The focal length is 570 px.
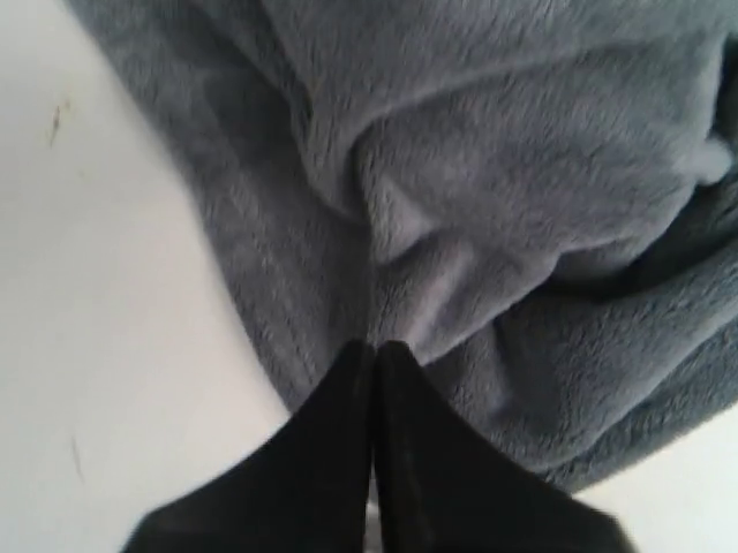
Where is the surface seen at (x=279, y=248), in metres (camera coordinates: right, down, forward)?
(-0.037, -0.002, 0.234)

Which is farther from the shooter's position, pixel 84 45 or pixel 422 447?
pixel 84 45

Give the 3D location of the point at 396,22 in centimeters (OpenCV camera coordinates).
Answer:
(0.7, -5.7, 14.0)

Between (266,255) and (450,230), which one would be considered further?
(266,255)

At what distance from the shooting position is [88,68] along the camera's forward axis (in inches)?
9.84

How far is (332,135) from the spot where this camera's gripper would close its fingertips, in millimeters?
77

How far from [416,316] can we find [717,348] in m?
0.115

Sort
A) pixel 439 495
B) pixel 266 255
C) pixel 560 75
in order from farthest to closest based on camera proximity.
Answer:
1. pixel 266 255
2. pixel 560 75
3. pixel 439 495

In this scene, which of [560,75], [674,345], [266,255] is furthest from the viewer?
[266,255]

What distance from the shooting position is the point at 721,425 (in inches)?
8.52

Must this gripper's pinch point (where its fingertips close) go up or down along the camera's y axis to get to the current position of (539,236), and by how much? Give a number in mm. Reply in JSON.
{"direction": "up", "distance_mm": 38}

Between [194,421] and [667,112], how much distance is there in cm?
21.0

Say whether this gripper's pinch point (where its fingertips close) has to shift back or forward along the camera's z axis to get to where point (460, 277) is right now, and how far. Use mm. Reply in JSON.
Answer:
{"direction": "forward", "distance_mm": 65}

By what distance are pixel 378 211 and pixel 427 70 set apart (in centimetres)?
4.6

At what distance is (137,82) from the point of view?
0.241m

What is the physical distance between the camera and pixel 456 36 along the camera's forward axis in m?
0.135

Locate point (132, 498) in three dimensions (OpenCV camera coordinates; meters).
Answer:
(-0.102, 0.106, 0.248)

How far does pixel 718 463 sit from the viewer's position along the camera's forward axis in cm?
21.7

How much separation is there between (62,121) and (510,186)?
0.203 m

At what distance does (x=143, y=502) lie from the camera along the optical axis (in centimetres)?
24.7

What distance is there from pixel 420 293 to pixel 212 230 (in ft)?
0.322

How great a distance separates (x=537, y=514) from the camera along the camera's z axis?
0.186 feet

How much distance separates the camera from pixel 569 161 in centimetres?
14.5

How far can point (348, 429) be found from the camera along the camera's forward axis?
8.1cm

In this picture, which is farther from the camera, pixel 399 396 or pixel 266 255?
pixel 266 255

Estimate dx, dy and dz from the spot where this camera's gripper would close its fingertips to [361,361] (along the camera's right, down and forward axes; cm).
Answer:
(-0.3, -1.4, -1.6)

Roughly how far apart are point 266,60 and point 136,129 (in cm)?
7.8
